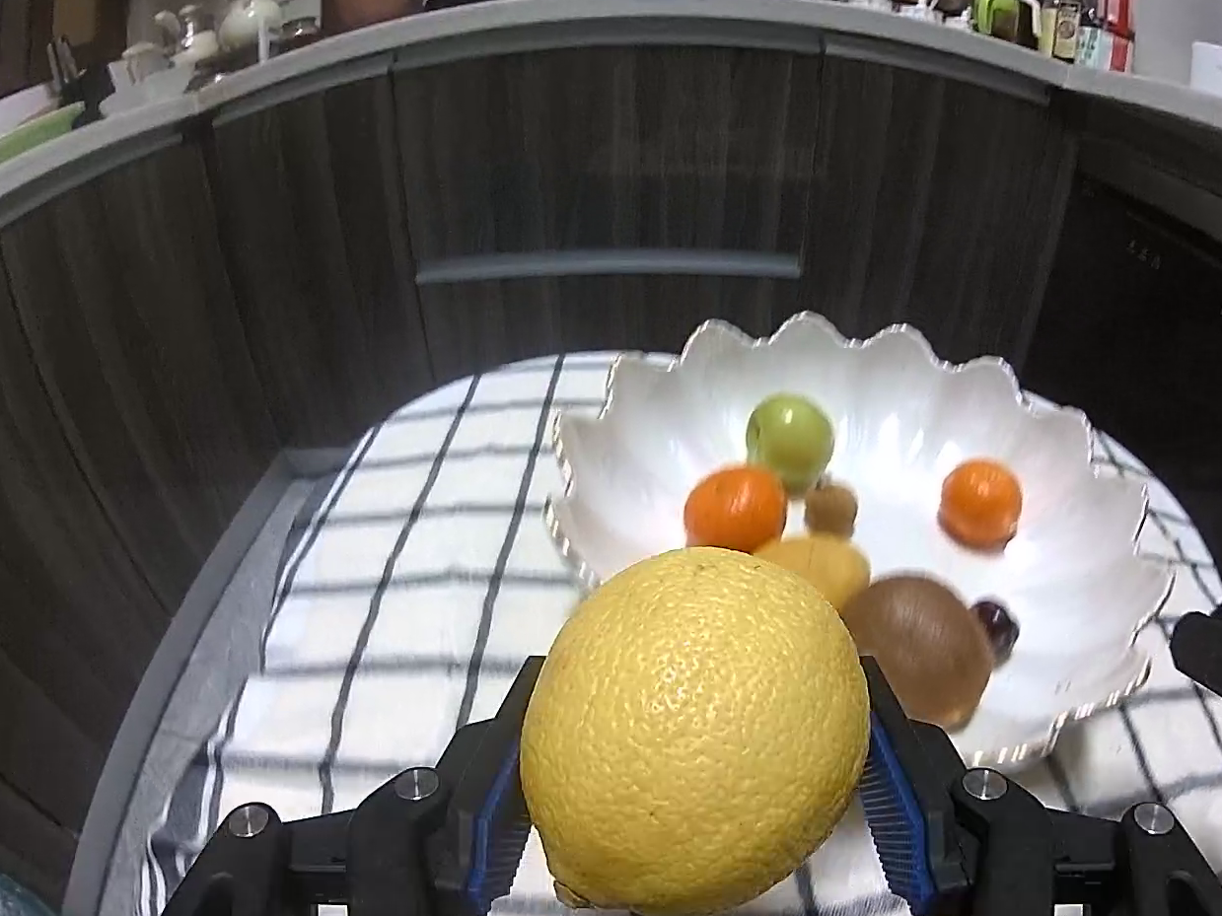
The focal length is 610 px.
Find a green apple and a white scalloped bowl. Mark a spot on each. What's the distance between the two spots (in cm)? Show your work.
Green apple: pixel (791, 433), depth ≈ 30.7 cm
White scalloped bowl: pixel (1076, 580), depth ≈ 25.8 cm
Offset across the image ≈ 15.8 cm
Depth offset = 30.7 - 25.8 = 4.9 cm
Distance = √(offset across the image² + depth offset²) = √(15.8² + 4.9²) = 16.5 cm
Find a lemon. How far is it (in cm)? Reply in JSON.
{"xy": [697, 717], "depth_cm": 7.4}
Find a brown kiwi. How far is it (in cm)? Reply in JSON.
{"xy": [933, 651], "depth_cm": 20.1}
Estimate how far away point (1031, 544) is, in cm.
29.3
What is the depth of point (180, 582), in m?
0.71
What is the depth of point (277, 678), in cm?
22.7
